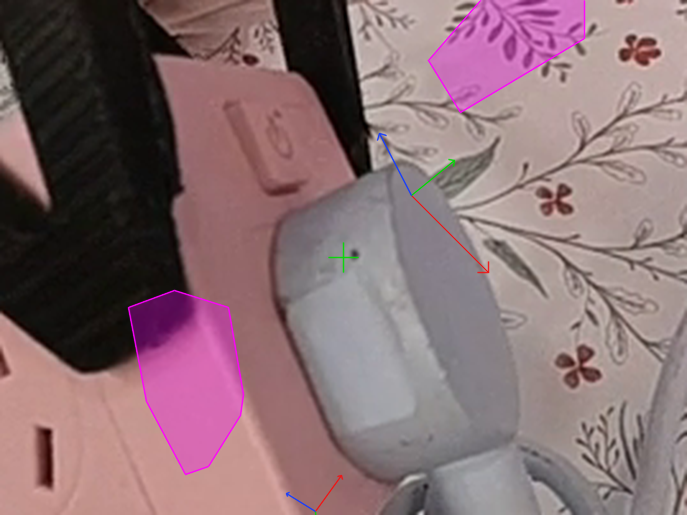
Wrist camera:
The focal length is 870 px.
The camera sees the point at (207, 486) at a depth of 8 cm.
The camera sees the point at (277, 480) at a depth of 8 cm.
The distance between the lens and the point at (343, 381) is 9 cm.
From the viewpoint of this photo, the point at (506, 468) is 10 cm away.
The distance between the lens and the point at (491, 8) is 35 cm.
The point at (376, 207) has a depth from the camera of 9 cm.
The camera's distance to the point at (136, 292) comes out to 8 cm.
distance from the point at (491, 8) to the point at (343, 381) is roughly 29 cm
